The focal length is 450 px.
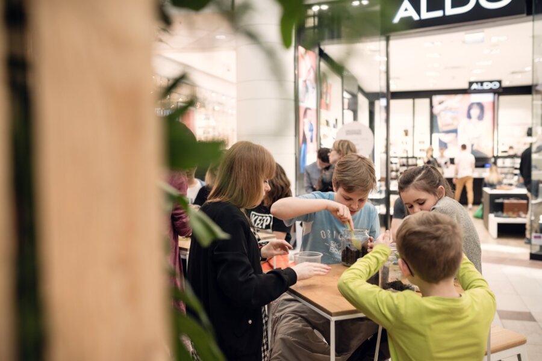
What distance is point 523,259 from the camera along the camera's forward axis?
6.32m

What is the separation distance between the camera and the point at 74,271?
0.23m

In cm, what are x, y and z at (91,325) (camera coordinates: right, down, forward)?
(-9, 7, 23)

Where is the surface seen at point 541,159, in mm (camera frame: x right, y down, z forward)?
(3687, -283, 6172)

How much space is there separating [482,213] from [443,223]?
32.4 feet

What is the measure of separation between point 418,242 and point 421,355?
1.23 feet

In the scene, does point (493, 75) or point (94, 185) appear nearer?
point (94, 185)

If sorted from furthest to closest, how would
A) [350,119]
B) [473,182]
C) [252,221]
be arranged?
[473,182]
[350,119]
[252,221]

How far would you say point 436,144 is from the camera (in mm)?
16297

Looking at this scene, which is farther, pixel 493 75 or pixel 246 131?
pixel 493 75

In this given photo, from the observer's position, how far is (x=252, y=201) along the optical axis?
1.86 meters

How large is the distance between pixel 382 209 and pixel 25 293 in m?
7.71

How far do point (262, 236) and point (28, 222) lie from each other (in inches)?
127

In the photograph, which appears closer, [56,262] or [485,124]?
[56,262]

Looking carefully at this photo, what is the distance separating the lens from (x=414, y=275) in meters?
1.60

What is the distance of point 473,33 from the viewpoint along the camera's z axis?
918cm

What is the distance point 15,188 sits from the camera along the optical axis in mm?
244

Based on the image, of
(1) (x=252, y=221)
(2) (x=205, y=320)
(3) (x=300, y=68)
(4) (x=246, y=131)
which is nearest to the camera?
(4) (x=246, y=131)

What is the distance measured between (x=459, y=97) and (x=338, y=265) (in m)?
15.2

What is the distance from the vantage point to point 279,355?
221cm

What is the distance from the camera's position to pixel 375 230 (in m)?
2.80

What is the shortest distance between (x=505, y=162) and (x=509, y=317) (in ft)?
40.5

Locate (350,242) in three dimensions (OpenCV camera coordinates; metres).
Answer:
(0.41, 0.32, 2.35)
